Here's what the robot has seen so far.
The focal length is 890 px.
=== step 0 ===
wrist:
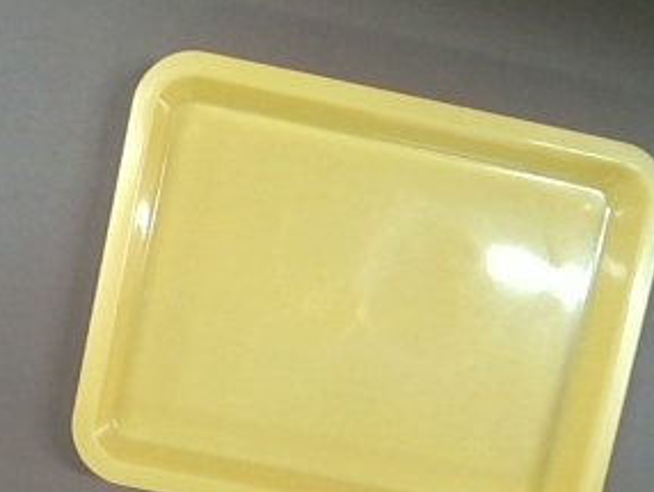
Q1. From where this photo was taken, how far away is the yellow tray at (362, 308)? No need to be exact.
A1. 57 centimetres

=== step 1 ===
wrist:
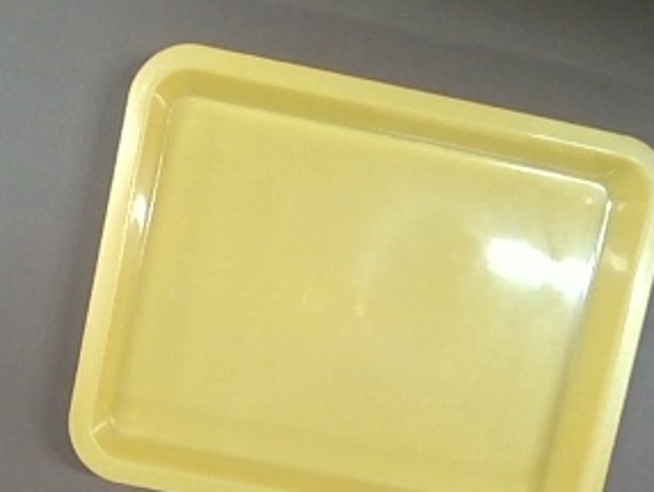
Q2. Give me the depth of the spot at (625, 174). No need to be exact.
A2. 58 centimetres

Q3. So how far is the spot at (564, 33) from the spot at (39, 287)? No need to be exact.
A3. 36 centimetres

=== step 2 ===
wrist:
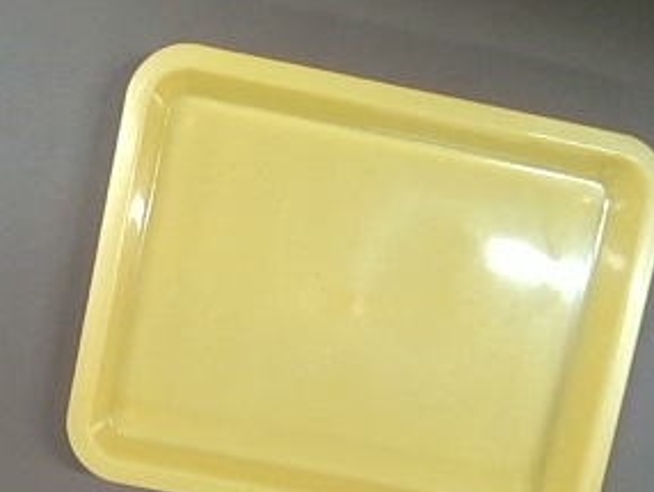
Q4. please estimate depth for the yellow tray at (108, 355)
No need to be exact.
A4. 52 centimetres

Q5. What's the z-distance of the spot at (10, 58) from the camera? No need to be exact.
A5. 54 centimetres

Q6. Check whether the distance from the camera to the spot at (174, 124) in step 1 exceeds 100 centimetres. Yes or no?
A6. no

